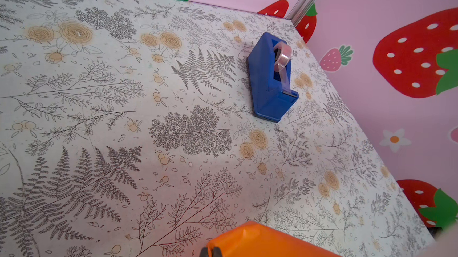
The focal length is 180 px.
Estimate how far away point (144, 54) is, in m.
0.29
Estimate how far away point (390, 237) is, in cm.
36.5
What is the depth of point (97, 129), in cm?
22.0
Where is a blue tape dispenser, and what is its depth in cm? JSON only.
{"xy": [271, 78], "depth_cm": 31.5}
